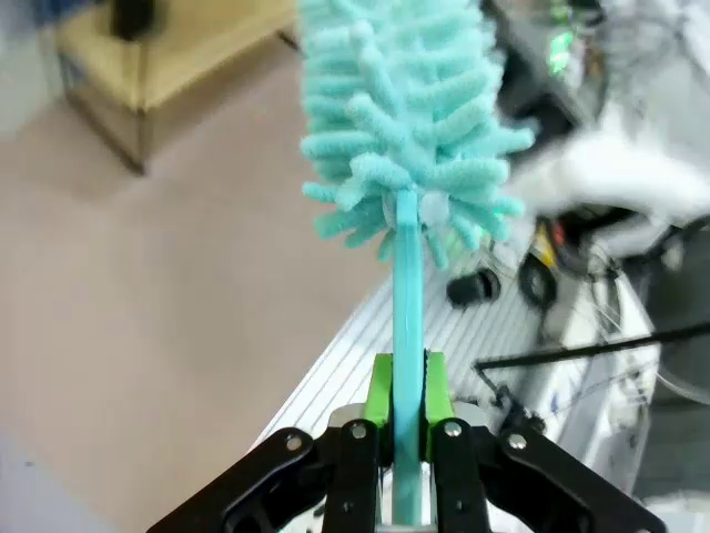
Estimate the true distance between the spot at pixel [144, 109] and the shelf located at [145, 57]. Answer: About 79 mm, straight-line.
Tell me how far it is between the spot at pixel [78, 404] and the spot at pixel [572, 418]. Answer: Just about 1044 mm.
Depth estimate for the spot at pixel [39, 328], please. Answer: Around 411 mm.
